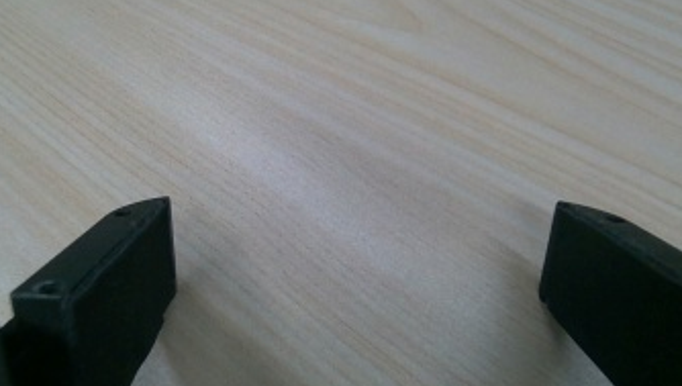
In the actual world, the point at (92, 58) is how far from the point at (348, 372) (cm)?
11.7 centimetres
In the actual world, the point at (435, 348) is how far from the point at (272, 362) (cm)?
3.6 centimetres
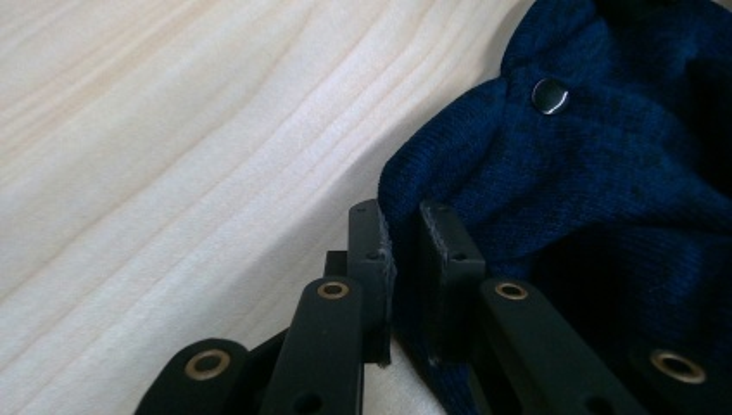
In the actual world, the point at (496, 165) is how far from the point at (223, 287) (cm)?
8.7 centimetres
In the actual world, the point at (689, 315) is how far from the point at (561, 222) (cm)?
3.4 centimetres
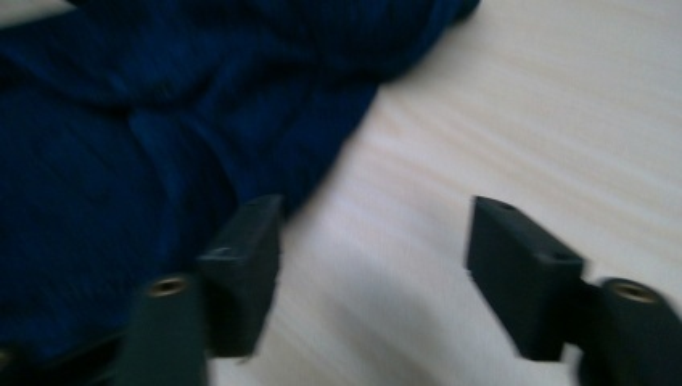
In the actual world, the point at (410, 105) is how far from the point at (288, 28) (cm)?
7.2 centimetres
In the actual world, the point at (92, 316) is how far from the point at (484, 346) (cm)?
12.8 centimetres
